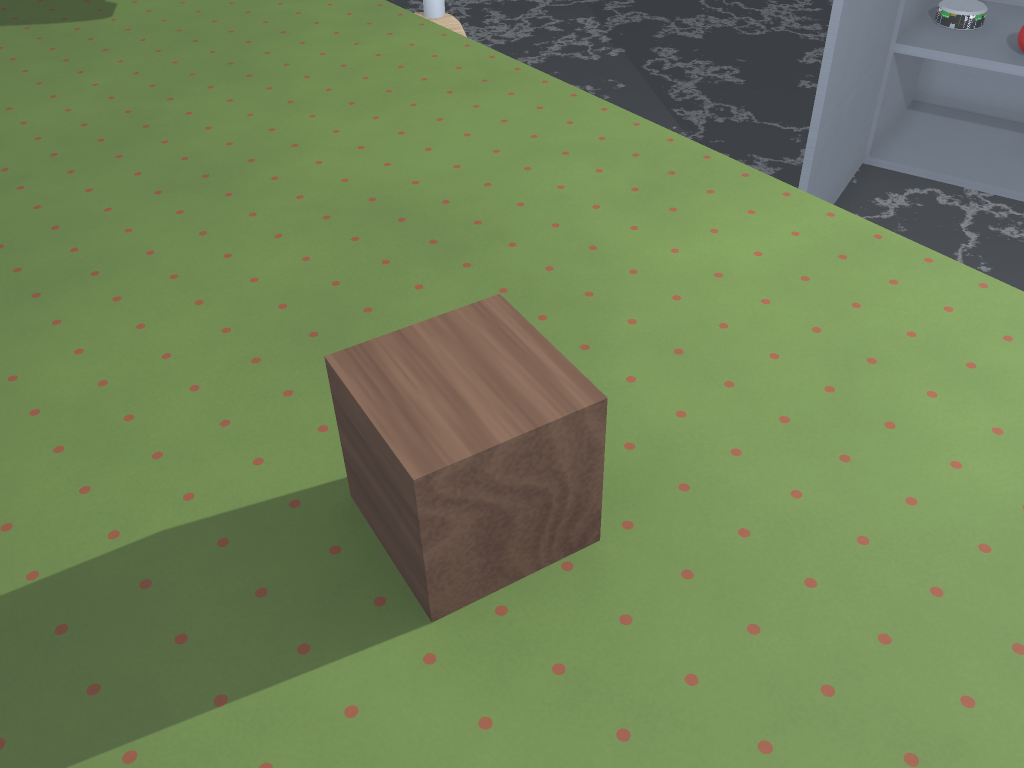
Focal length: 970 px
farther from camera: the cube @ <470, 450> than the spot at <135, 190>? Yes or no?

no

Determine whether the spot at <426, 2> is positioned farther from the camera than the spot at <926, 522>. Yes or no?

yes

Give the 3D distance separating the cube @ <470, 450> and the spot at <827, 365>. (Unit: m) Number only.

0.114

